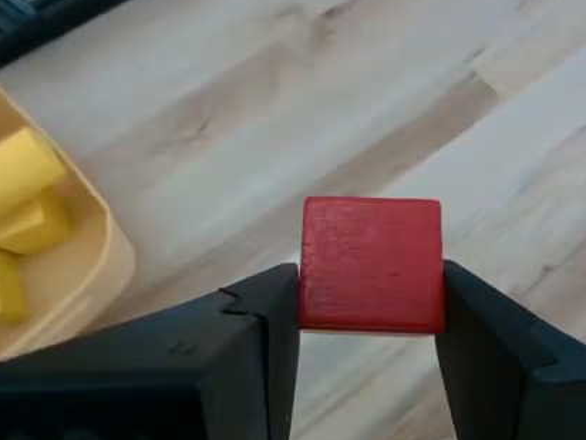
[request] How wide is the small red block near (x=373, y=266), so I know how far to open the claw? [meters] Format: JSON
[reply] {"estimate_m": 0.030}
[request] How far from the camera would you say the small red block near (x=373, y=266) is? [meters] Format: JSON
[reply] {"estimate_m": 0.099}
